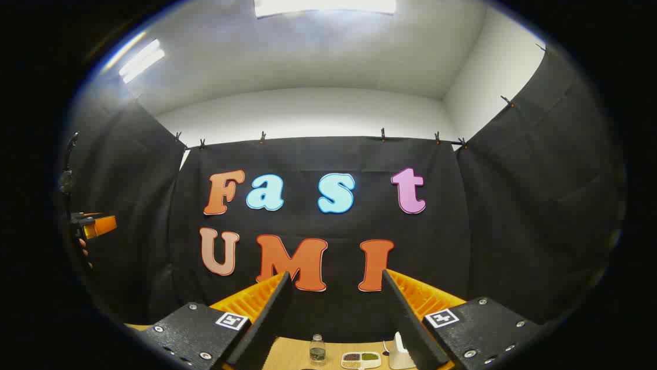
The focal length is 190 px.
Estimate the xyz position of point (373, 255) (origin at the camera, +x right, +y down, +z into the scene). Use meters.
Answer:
(0.214, 0.380, 0.818)

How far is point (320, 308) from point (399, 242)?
544 millimetres

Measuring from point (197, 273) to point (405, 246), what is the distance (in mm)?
1210

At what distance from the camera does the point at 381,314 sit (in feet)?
2.264

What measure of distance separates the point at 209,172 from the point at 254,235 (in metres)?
0.608

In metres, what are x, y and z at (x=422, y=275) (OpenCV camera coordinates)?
(0.472, 0.511, 0.754)

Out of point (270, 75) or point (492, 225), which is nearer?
point (492, 225)

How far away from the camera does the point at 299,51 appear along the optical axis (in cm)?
156.5

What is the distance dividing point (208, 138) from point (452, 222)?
2564mm

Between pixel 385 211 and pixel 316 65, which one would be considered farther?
pixel 316 65

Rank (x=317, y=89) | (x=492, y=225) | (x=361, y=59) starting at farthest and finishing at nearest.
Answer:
1. (x=317, y=89)
2. (x=361, y=59)
3. (x=492, y=225)

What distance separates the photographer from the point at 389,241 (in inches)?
33.21

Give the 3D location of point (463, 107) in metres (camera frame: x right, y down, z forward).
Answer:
(1.778, -1.203, 1.805)

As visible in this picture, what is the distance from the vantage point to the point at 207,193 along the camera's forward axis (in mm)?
1015

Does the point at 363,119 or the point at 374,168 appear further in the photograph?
the point at 363,119

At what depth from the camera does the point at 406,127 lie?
199.3 centimetres

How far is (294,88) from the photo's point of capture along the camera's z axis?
2.197 meters

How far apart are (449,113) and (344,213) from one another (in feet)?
8.028

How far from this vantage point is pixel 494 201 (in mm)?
715

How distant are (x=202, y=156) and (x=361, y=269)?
4.412ft

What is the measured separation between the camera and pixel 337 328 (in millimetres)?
669

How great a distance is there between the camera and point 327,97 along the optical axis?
215.8cm

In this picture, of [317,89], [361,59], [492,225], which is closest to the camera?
[492,225]
